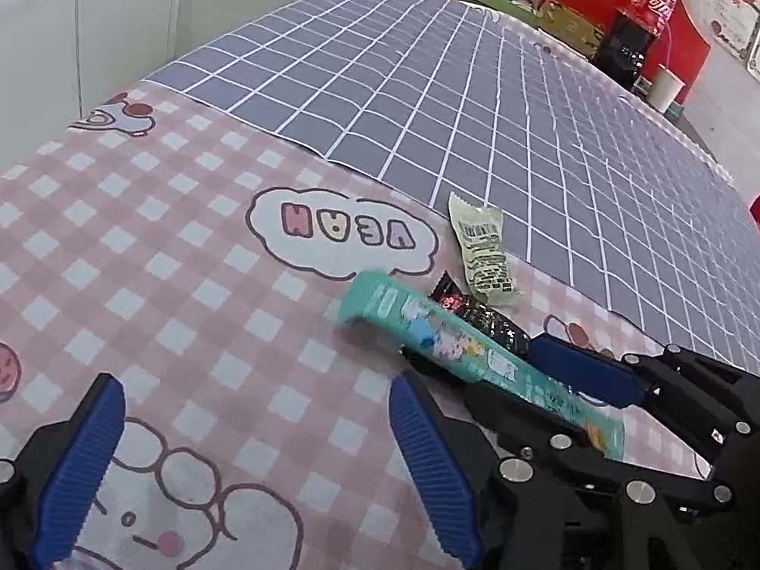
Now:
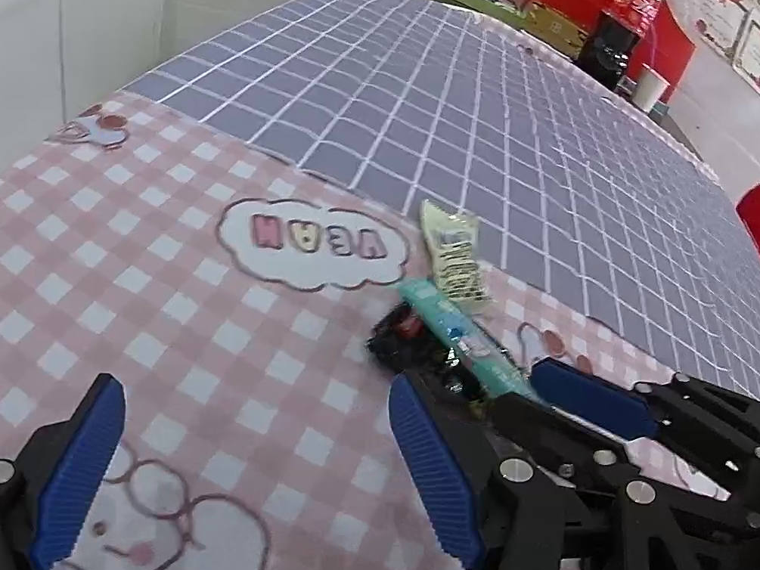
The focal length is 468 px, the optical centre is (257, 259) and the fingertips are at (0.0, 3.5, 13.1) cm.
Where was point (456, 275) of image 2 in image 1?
[484, 266]
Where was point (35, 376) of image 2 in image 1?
[62, 361]
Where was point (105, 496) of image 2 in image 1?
[134, 485]
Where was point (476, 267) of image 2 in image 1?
[503, 259]
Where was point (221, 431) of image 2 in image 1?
[253, 419]
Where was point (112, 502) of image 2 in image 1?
[141, 491]
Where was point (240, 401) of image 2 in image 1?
[273, 388]
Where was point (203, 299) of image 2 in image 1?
[233, 286]
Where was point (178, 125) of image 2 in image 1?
[205, 114]
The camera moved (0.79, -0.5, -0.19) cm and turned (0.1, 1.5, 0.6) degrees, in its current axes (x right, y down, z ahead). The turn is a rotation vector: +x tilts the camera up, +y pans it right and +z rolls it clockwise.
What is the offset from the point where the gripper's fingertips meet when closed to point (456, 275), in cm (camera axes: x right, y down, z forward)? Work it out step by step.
In image 1: (484, 266)
Lens distortion: too large to triangulate
Estimated depth ≈ 22.0 cm
Right of the camera ≈ 10.0 cm
Down from the camera ≈ 0.8 cm
From the fingertips = (right, down, depth) - fingertips = (10.0, 0.8, 22.0) - (0.0, 3.5, 13.1) = (10.0, -2.7, 8.9) cm
Between the fingers? no
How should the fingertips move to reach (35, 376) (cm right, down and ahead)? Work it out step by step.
In image 1: (62, 361)
Lens distortion: too large to triangulate
Estimated depth ≈ 15.4 cm
Right of the camera ≈ -8.2 cm
Down from the camera ≈ 4.3 cm
From the fingertips = (right, down, depth) - fingertips = (-8.2, 4.3, 15.4) - (0.0, 3.5, 13.1) = (-8.2, 0.8, 2.3) cm
Between the fingers? no
